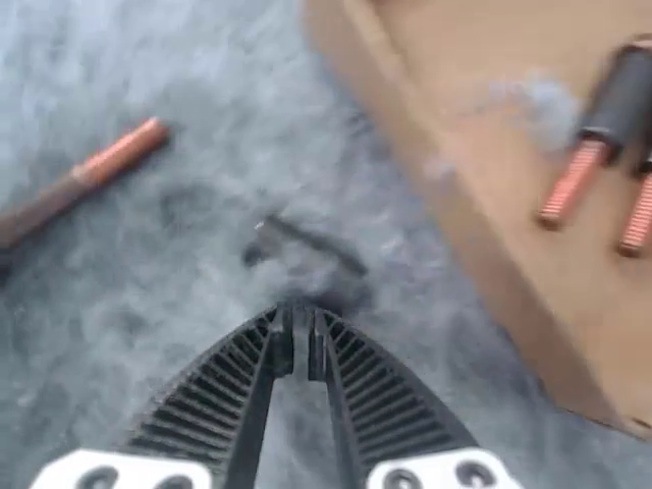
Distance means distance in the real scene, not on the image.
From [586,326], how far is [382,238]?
0.228 ft

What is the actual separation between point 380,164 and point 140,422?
10.3 centimetres

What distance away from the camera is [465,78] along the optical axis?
0.520ft

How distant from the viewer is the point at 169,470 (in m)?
0.071

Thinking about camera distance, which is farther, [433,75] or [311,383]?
[433,75]

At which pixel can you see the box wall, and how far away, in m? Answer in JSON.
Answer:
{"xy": [438, 195], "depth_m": 0.128}

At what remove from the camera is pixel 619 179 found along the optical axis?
15.7cm

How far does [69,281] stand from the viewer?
13.5 centimetres

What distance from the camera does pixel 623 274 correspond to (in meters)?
0.150

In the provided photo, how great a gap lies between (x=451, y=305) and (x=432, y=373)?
2.2cm

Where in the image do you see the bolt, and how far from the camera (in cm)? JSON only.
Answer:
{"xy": [97, 173], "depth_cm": 13.6}

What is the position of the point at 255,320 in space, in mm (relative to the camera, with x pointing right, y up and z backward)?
(-20, -19, -116)

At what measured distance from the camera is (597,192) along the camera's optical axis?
0.156 m

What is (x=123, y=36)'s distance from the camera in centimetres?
15.5

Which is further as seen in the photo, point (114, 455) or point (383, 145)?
point (383, 145)

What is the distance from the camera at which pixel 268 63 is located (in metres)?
0.156

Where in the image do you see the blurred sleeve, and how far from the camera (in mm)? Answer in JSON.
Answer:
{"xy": [307, 250], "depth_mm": 133}

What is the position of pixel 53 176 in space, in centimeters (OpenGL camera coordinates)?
(-8.7, 2.1, -14.2)

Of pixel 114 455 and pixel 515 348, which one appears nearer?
pixel 114 455
